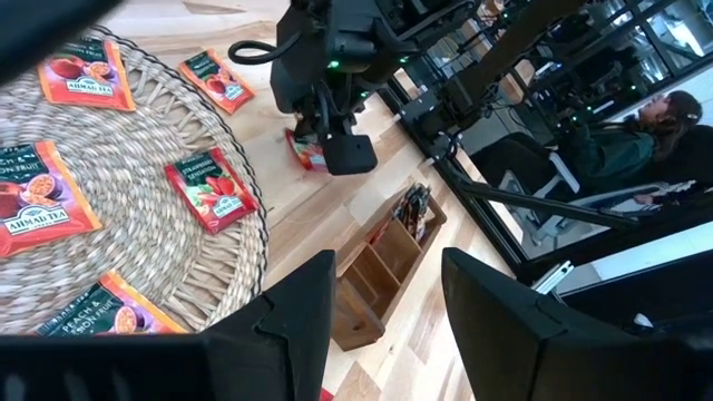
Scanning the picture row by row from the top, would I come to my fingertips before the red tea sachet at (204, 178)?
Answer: No
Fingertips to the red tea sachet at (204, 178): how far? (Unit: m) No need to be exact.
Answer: 0.28 metres
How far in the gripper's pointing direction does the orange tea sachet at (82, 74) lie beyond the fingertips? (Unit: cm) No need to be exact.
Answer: 23 centimetres
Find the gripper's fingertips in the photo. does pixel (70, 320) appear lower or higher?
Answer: Lower
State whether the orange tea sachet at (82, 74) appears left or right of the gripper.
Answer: Left
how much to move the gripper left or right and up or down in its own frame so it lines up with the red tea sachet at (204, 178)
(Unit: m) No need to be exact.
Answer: Left 0.16 metres, down 0.04 metres
